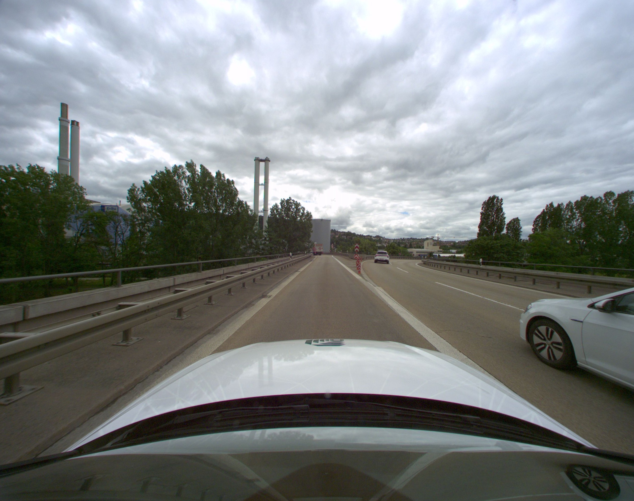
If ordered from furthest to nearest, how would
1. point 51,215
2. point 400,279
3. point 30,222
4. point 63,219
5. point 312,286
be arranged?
point 63,219 → point 51,215 → point 30,222 → point 400,279 → point 312,286

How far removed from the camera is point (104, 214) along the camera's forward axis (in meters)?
40.6

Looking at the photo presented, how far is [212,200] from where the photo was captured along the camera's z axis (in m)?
44.1

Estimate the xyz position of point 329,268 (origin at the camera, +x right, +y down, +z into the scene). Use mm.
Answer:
(630, 1591, 19180)

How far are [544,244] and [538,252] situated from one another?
235 centimetres

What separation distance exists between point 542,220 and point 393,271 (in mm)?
71846

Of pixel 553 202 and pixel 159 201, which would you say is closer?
pixel 159 201

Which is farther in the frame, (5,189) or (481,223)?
(481,223)

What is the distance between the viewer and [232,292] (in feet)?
25.2

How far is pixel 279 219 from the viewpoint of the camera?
150 ft

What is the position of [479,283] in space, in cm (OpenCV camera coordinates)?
(839, 179, 1262)

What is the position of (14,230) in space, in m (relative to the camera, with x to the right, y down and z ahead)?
(-47.17, -2.83, 36.39)

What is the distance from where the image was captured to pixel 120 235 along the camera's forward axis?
141 feet

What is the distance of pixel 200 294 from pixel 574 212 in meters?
88.2

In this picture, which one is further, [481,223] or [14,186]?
[481,223]

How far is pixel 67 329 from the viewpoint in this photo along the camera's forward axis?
2.46m

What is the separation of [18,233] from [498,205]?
3631 inches

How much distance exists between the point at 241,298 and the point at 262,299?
62 centimetres

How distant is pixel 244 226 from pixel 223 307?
3943 cm

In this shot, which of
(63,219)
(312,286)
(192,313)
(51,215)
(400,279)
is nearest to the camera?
(192,313)

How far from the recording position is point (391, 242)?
2855 inches

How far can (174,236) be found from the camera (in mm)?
42637

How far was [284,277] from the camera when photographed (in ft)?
41.5
